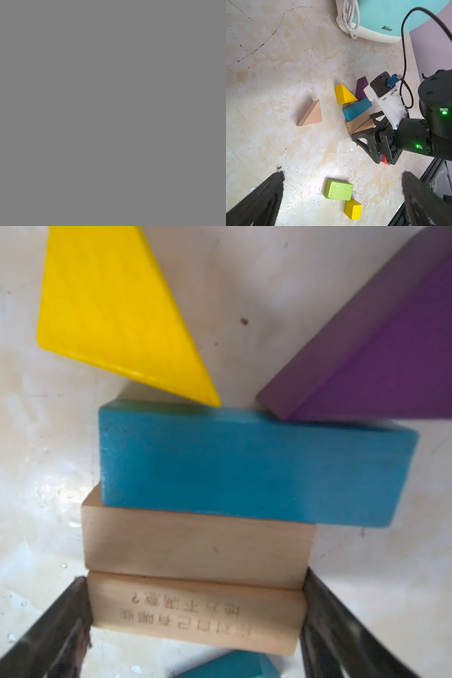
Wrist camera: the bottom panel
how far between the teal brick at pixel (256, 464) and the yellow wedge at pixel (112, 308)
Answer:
2.0 inches
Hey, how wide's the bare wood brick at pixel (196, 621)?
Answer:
0.9 inches
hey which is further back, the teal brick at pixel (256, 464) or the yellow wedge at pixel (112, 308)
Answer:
The teal brick
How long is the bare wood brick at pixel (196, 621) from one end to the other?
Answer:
2.8 inches
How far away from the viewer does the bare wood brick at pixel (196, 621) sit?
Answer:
3.4 inches
